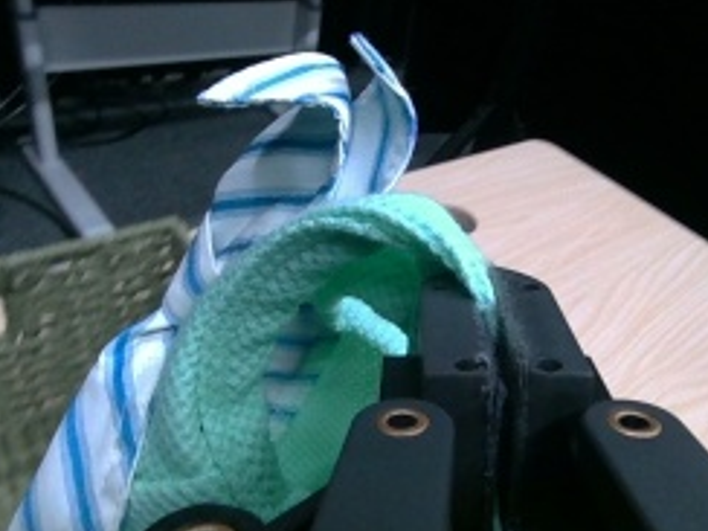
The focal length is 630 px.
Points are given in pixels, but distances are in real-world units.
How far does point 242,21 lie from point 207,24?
4.14 inches

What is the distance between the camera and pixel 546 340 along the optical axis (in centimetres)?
8.3

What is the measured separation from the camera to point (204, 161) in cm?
188.9

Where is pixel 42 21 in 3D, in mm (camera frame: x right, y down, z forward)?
(-729, -575, 1586)

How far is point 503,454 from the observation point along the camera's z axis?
8.1 cm

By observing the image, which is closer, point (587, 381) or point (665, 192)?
point (587, 381)

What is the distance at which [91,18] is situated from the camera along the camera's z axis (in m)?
1.646

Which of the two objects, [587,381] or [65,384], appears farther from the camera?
[65,384]

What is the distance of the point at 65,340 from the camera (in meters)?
0.352

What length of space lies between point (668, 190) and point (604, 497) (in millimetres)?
1567

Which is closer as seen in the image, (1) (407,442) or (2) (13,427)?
(1) (407,442)

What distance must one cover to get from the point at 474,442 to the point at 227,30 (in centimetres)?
194.7

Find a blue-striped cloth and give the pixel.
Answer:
(288, 137)

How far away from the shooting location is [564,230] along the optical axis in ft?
2.065

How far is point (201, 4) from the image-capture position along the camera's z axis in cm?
177.9

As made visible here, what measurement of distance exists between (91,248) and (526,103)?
67.34 inches

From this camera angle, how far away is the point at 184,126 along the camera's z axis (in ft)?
6.647

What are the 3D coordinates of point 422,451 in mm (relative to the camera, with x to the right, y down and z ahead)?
(7, 19, 65)
